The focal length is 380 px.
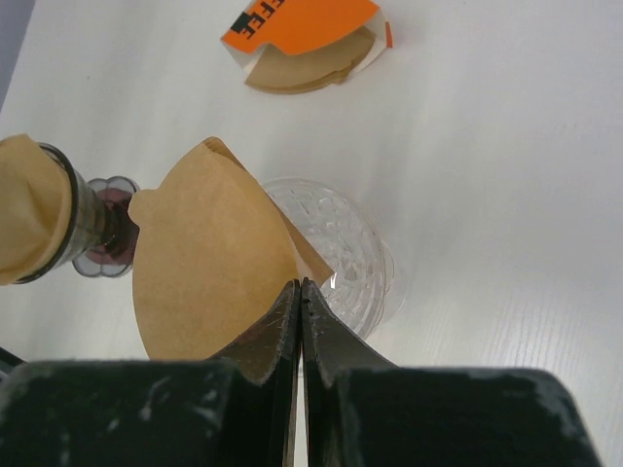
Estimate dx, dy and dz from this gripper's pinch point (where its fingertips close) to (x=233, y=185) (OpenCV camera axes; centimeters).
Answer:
(-2.9, -4.2, 1.1)

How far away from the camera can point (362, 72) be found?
0.425 metres

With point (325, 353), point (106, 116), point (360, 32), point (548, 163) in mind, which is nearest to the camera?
point (325, 353)

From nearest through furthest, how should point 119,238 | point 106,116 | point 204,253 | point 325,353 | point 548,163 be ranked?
1. point 325,353
2. point 204,253
3. point 119,238
4. point 548,163
5. point 106,116

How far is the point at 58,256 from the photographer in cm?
25.8

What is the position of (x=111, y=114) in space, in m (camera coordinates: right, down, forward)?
(-0.290, -0.177, 0.548)

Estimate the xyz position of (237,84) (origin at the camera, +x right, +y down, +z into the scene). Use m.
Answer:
(-0.094, -0.193, 0.481)

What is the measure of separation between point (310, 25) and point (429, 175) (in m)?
0.196

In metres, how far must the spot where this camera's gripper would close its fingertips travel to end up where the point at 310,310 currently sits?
0.041

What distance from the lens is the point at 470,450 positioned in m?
0.029

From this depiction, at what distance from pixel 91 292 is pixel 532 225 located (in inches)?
21.14

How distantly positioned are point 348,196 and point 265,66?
193 mm

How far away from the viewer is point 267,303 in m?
0.150

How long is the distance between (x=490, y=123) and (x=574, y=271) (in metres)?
0.159

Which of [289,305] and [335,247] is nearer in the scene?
[289,305]

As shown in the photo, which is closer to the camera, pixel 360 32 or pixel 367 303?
pixel 367 303

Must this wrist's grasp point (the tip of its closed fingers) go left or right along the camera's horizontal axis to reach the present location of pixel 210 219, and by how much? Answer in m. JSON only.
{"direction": "left", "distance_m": 0.040}

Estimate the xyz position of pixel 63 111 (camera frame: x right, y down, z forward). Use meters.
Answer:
(-0.383, -0.194, 0.583)

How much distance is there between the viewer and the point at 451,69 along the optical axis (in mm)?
392

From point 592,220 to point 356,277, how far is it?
8.62 inches

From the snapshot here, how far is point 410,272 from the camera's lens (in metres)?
0.381

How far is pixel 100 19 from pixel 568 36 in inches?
24.76

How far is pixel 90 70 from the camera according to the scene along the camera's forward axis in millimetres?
576

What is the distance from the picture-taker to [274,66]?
1.485 ft

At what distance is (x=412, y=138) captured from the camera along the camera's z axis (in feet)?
1.303

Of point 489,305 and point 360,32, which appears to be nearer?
point 489,305

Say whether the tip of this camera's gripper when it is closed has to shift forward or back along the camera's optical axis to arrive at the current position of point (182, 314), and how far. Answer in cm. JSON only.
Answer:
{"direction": "forward", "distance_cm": 1.9}
